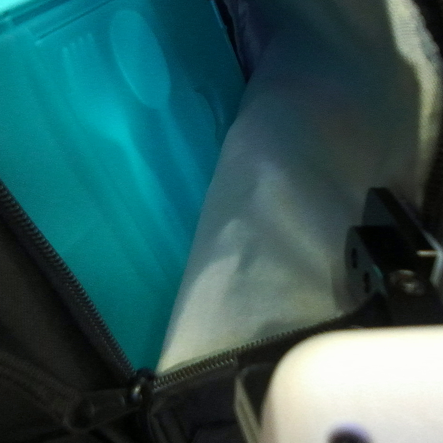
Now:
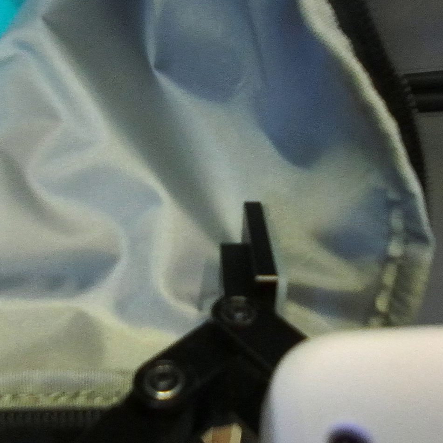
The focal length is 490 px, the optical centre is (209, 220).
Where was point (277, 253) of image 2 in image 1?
moved
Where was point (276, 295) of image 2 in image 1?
on the gripper
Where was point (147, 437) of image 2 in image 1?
on the gripper
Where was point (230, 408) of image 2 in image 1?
on the gripper
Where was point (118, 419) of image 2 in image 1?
on the gripper
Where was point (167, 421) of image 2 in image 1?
on the gripper
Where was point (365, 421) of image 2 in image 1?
on the gripper
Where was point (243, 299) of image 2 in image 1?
on the gripper
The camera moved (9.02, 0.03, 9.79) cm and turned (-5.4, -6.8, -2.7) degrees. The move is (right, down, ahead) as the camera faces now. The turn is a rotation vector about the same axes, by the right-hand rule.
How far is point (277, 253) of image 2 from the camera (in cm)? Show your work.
Match in image 1: it moved, so can't triangulate
Depth by eye ≈ 12.0 cm
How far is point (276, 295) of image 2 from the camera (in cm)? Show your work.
Match in image 1: it moves with the camera, so can't triangulate
Depth by eye ≈ 11.0 cm
